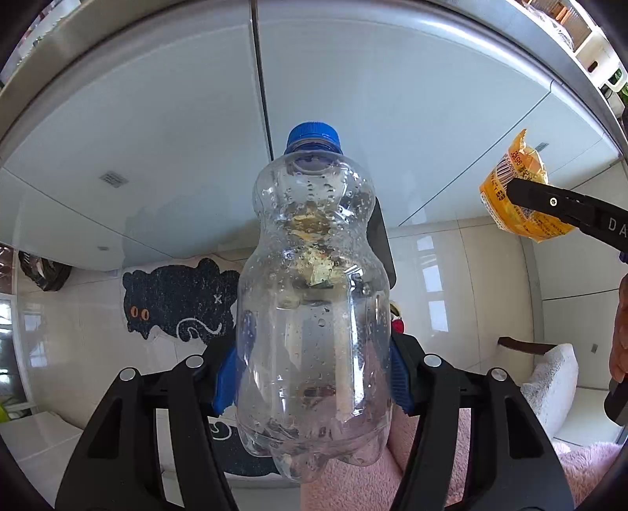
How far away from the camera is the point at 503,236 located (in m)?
0.89

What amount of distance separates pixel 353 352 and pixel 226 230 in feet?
1.74

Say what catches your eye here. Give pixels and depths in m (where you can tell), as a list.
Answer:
- black cat-shaped mat (176, 298): 0.753 m
- clear plastic bottle (314, 298)

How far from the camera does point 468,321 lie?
80.9 cm

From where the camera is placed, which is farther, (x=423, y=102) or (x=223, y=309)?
(x=223, y=309)

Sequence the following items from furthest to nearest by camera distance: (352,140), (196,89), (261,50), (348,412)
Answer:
(352,140) > (196,89) > (261,50) > (348,412)

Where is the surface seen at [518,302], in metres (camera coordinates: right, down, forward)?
(0.988, 0.237, 0.840)

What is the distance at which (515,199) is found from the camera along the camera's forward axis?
11.7cm

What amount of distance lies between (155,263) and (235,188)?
628 millimetres

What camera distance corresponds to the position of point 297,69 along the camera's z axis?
163 millimetres

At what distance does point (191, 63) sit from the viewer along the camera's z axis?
129mm

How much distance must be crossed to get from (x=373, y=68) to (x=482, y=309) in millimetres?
1011

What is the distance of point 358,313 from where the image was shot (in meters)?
0.08

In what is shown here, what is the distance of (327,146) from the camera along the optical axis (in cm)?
10.9

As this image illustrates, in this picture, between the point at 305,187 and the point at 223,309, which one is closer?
the point at 305,187

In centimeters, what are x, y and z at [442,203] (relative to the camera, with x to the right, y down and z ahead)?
(34.7, -13.4, 58.0)

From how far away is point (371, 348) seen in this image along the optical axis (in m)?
0.08

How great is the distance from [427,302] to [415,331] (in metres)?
0.12
